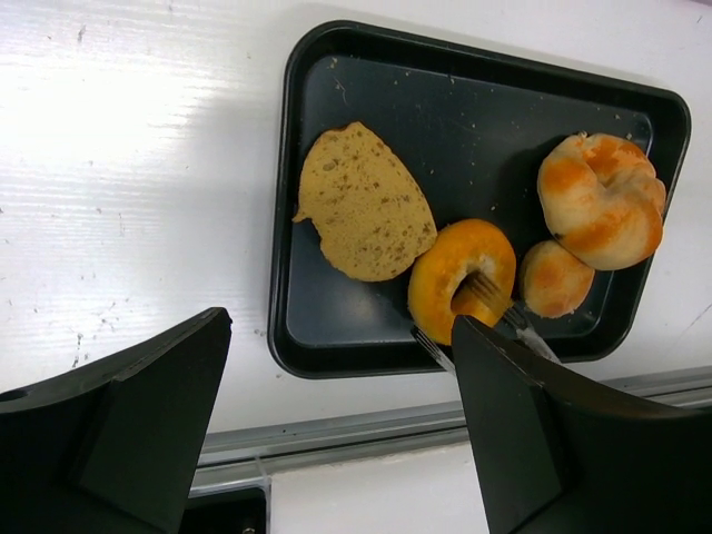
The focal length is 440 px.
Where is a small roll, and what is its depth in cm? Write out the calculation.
Position in the image: (554, 278)
Opposite edges: (522, 260), (581, 303)
Apparent size = √((581 - 522)² + (303 - 260)²) = 73 px
Physical size ≈ 6.2 cm
Depth = focal length · physical size / apparent size = 440 · 6.2 / 73 = 37.4 cm
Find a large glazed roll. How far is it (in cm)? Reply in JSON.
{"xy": [602, 195], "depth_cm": 32.1}
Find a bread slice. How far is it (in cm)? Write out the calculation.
Position in the image: (367, 208)
Opposite edges: (311, 149), (410, 264)
Apparent size = √((410 - 311)² + (264 - 149)²) = 152 px
Physical size ≈ 10.6 cm
Depth = focal length · physical size / apparent size = 440 · 10.6 / 152 = 30.7 cm
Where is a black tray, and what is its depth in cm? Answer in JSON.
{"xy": [471, 117], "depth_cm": 32.3}
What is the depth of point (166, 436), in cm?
10.1
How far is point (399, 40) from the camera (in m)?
0.270
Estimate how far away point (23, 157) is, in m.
0.248
